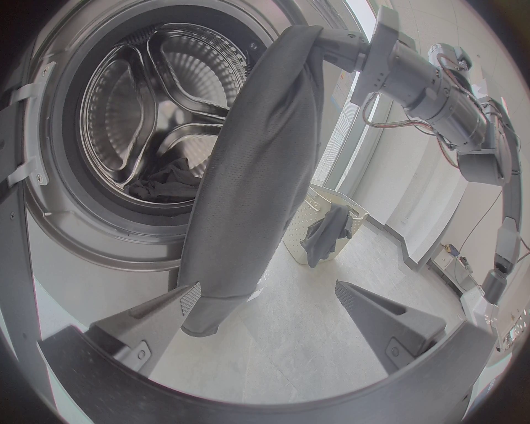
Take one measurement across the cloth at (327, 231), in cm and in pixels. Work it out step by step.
Real size ~ 22.8 cm
Edges: (305, 251), (349, 214)
Size in the image = sqrt((349 - 305)**2 + (251 - 214)**2) = 57 px
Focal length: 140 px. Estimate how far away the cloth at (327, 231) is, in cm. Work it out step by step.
Distance = focal length * real size / size in the image = 140 * 22.8 / 57 = 56.0 cm
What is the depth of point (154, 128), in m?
0.281
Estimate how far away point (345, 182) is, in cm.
181.4
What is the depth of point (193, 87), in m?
0.290
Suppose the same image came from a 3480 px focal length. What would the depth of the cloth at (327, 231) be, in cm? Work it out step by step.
Distance = focal length * real size / size in the image = 3480 * 22.8 / 57 = 1392.0 cm
